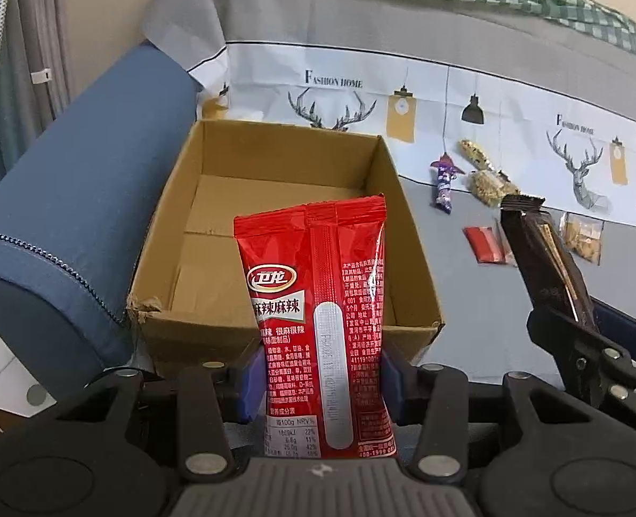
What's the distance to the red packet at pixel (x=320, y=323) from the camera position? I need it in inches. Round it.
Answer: around 5 inches
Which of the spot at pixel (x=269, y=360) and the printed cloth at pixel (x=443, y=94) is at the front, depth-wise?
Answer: the spot at pixel (x=269, y=360)
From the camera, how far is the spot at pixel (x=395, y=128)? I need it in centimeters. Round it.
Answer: around 80 centimeters
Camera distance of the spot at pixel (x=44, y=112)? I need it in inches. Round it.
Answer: around 29 inches
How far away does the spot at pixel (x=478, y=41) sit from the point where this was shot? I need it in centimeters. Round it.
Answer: around 73 centimeters
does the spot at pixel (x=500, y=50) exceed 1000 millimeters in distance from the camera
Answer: no
